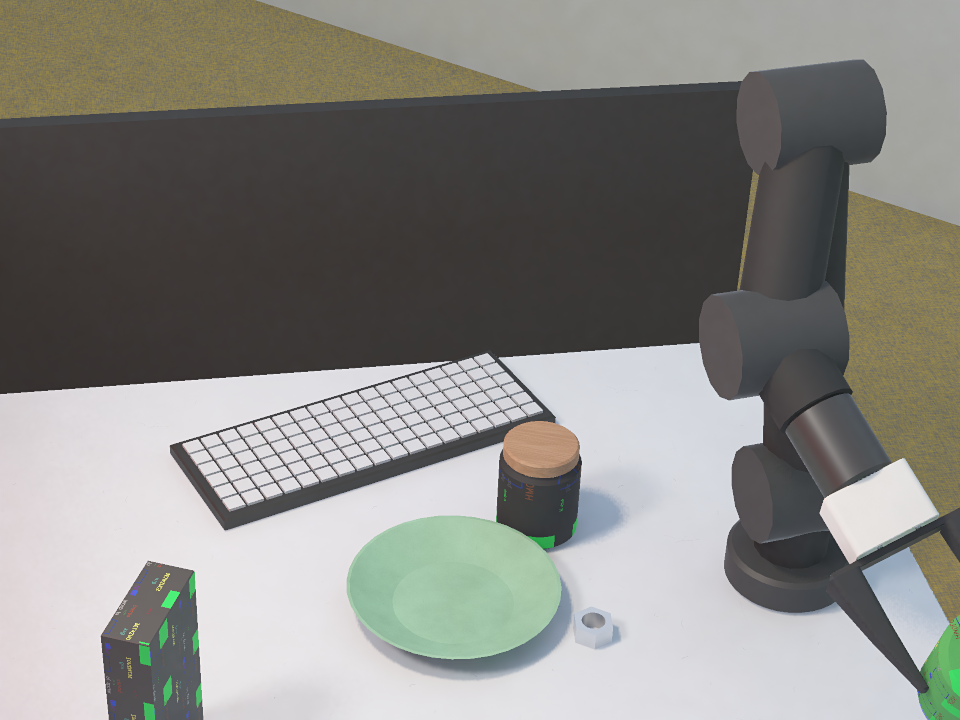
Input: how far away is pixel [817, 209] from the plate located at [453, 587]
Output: 0.48 m.
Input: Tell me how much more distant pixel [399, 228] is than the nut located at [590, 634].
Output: 0.52 m.
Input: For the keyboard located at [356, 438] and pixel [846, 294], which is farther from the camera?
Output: Pixel [846, 294].
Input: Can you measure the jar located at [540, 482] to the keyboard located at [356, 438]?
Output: 0.23 m.
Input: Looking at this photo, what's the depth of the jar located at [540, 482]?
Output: 1.80 m.
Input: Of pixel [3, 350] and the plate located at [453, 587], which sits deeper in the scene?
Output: Pixel [3, 350].
